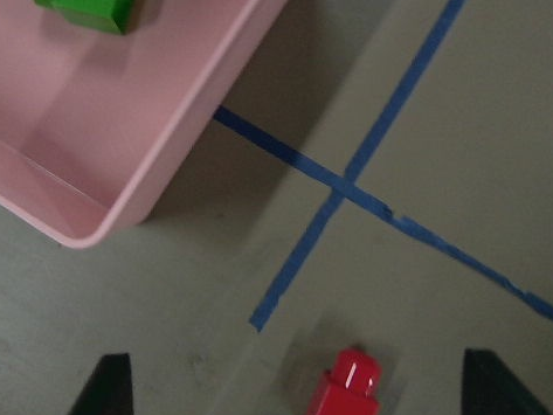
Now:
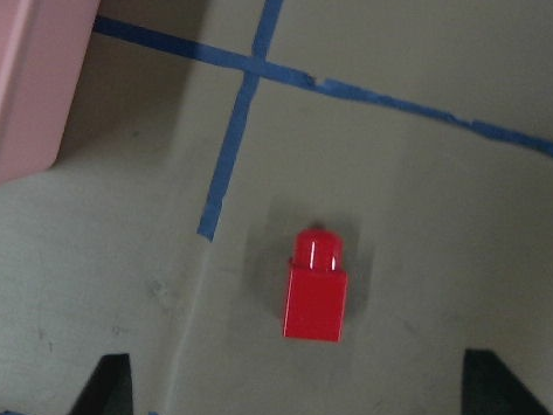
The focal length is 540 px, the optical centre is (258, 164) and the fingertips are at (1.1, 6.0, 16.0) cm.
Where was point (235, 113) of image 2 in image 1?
[313, 223]
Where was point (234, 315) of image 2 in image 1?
[259, 408]
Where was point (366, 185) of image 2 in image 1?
[414, 323]
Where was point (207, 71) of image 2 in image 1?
[299, 179]
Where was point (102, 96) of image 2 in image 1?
[202, 174]
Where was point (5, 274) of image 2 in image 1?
[67, 306]
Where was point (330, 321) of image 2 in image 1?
out of view
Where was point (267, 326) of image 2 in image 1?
out of view
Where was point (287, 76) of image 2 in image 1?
[368, 203]
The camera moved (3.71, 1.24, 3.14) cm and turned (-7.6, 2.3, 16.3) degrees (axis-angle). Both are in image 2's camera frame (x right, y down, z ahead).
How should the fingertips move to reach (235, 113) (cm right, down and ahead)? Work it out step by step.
Match in image 1: (313, 223)
Lens distortion: small
Corrected for the turn = (313, 223) rotated by (7.6, -2.3, -16.3) degrees = (295, 137)
Disparity in x = 295 - 235 = 60 px
Pixels from centre = 295 - 258 = 37 px
Depth = (focal length * move right - pixels from centre * move ahead) / disparity = (540 * 3.71 - 37 * 3.14) / 60 = (2003.4 - 116.18) / 60 = 1887.22 / 60 = 31.5 cm
Right of the camera = (x - centre x) * depth / focal length = (235 - 258) * 31.5 / 540 = -1.3 cm
Down from the camera = (y - centre y) * depth / focal length = (113 - 164) * 31.5 / 540 = -3.0 cm
From the fingertips = (right, down, depth) - fingertips = (-1.3, -3.0, 31.5) - (1.1, 6.0, 16.0) = (-2.4, -9.0, 15.5) cm
Between the fingers? no
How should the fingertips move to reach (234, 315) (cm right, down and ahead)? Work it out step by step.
Match in image 1: (259, 408)
Lens distortion: small
Corrected for the turn = (259, 408) rotated by (7.6, -2.3, -16.3) degrees = (293, 320)
Disparity in x = 293 - 234 = 59 px
Pixels from centre = 293 - 258 = 35 px
Depth = (focal length * move right - pixels from centre * move ahead) / disparity = (540 * 3.71 - 35 * 3.14) / 59 = (2003.4 - 109.9) / 59 = 1893.5 / 59 = 32.1 cm
Right of the camera = (x - centre x) * depth / focal length = (234 - 258) * 32.1 / 540 = -1.4 cm
Down from the camera = (y - centre y) * depth / focal length = (315 - 164) * 32.1 / 540 = 9.0 cm
From the fingertips = (right, down, depth) - fingertips = (-1.4, 9.0, 32.1) - (1.1, 6.0, 16.0) = (-2.5, 3.0, 16.1) cm
Between the fingers? no
